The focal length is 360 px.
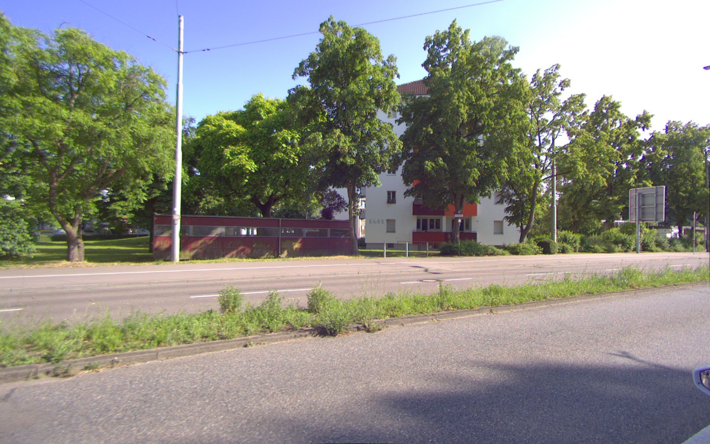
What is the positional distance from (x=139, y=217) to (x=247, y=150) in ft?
30.1

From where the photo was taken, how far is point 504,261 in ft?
62.6

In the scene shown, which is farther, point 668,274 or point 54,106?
point 54,106

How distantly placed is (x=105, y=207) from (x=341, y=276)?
25585 mm

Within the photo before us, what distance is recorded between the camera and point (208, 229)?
2364 cm

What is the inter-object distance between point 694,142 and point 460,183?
35.8m

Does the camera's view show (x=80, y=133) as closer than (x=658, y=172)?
Yes

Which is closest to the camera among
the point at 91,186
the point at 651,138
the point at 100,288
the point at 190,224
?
the point at 100,288

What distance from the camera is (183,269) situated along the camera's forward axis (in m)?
12.1

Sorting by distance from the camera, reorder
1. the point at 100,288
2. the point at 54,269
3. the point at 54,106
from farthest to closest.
the point at 54,106
the point at 54,269
the point at 100,288

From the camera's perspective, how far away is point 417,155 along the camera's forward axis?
2281 cm

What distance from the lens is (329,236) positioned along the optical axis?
22.7 m

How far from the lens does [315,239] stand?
22168 millimetres

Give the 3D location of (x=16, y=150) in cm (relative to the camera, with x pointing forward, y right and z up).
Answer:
(2251, -2113, 442)

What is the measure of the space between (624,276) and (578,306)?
3.87 metres

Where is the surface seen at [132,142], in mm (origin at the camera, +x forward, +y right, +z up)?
(15224, -9424, 3307)

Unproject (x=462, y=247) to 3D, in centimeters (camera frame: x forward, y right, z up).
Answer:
(2390, 690, -142)

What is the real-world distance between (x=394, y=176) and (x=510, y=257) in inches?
627

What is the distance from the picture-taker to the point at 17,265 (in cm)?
1190

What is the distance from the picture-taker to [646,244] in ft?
119

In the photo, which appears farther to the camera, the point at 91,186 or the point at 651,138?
the point at 651,138

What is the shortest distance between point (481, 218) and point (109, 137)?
96.1 ft

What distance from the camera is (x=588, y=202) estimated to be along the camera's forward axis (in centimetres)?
4818
